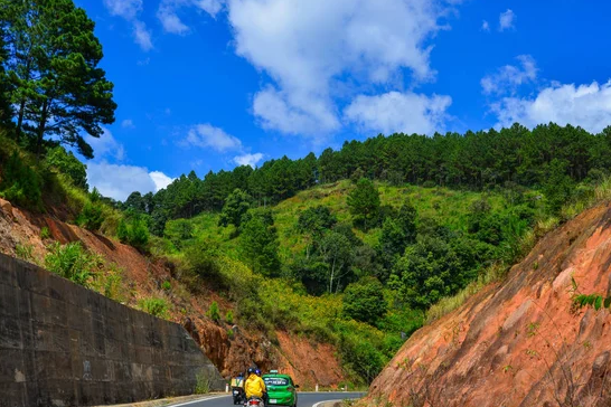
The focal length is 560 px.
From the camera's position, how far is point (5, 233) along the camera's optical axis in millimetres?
21390

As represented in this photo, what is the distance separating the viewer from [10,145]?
25994 millimetres

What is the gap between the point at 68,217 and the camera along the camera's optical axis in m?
29.6

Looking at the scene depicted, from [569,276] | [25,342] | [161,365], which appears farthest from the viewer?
[161,365]

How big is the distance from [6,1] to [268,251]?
49.6m

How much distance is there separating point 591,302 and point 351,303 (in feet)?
191

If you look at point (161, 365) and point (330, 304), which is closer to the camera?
point (161, 365)

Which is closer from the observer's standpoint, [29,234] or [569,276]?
[569,276]

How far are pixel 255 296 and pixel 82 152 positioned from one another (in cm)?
2118

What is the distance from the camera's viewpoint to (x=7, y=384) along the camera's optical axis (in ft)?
36.6

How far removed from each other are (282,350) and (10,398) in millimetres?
36609

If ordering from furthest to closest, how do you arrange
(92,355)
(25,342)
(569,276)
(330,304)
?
(330,304), (92,355), (25,342), (569,276)

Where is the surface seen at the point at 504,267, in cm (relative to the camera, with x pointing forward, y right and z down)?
(1503, 530, 172)

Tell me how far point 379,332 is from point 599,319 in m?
56.0

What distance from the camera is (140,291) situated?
29.5 m

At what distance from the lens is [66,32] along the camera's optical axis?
30173 millimetres

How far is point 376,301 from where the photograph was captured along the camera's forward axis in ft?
213

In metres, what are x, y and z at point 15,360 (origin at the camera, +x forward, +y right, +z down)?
(11.60, -6.02, 3.26)

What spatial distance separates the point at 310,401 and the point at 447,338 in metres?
15.7

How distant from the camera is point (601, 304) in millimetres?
7644

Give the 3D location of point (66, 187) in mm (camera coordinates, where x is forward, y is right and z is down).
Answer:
(31228, -13282, -899)

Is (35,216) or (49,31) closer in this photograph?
(35,216)

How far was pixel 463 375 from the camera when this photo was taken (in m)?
9.70
